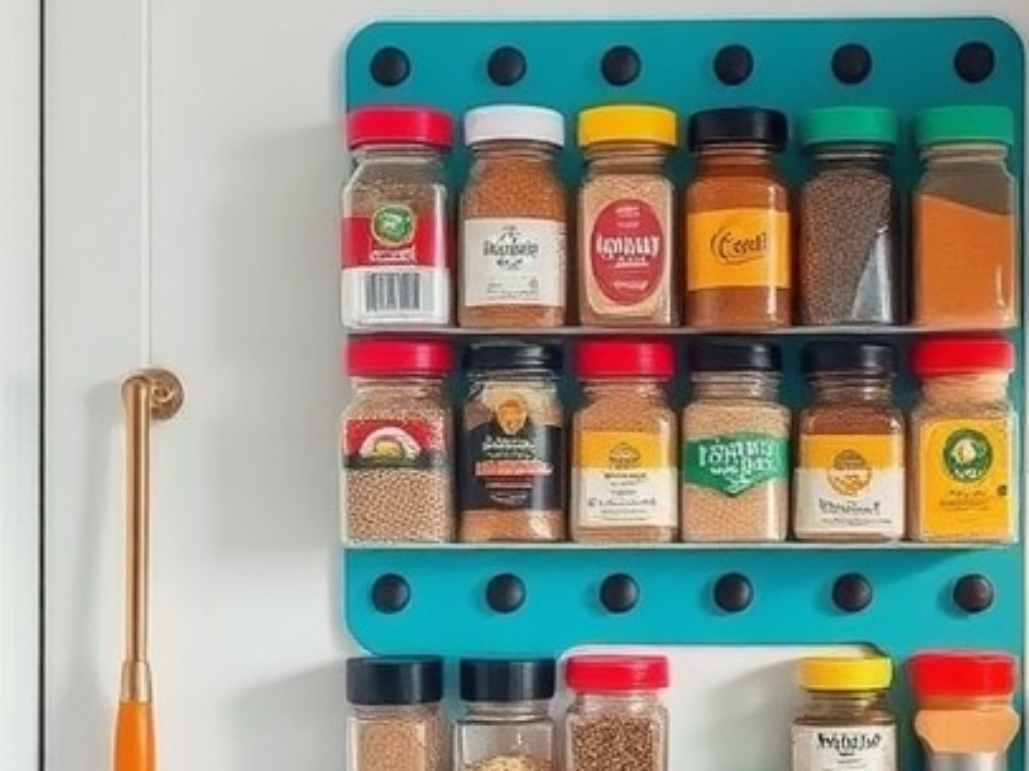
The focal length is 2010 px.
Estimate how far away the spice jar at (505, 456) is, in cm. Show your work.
Edge pixels: (511, 342), (511, 547)
True size ≈ 12.4 cm
Size in the image = 547 - 342 = 205 px
Distance = focal length × true size / size in the image = 2010 × 12.4 / 205 = 121.6 cm
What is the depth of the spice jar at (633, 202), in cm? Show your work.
Edge pixels: (628, 104), (627, 328)
True size ≈ 13.4 cm
Size in the image = √((628 - 627)² + (328 - 104)²) = 224 px
Distance = focal length × true size / size in the image = 2010 × 13.4 / 224 = 120.2 cm
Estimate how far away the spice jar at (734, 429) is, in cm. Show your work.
Edge pixels: (736, 338), (734, 547)
True size ≈ 12.5 cm
Size in the image = √((736 - 734)² + (547 - 338)²) = 209 px
Distance = focal length × true size / size in the image = 2010 × 12.5 / 209 = 120.2 cm
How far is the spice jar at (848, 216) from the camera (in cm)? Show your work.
Edge pixels: (849, 105), (848, 328)
True size ≈ 13.3 cm
Size in the image = √((849 - 848)² + (328 - 105)²) = 223 px
Distance = focal length × true size / size in the image = 2010 × 13.3 / 223 = 119.9 cm
